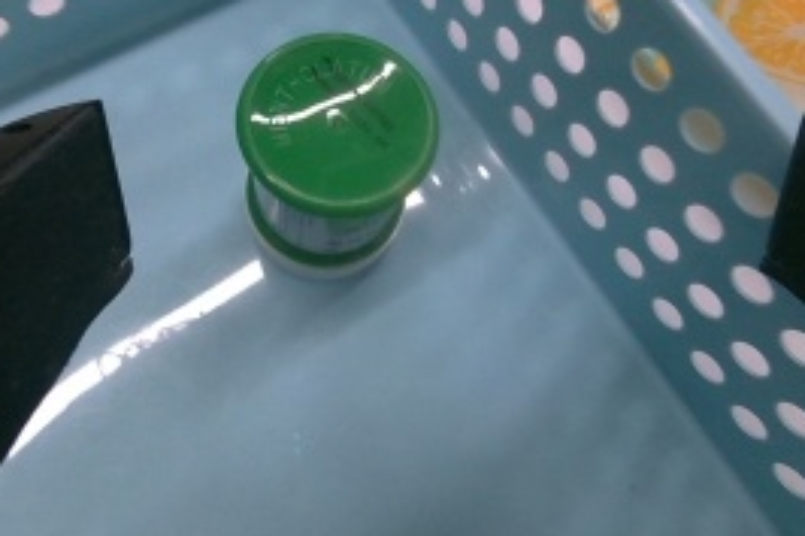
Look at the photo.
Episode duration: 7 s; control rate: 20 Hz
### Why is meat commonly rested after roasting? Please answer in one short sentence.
Resting allows the meat to retain more of its juices when it is carved.

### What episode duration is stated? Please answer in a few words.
7 s

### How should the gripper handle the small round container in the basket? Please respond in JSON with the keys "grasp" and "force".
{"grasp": "close the jaws around opposite sides of the container", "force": "gentle but firm"}

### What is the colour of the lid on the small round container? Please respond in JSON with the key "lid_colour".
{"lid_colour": "green"}

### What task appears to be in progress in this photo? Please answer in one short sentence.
The gripper appears to be picking up or putting down a small container in a basket.

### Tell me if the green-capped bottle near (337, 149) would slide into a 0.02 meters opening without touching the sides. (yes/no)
no

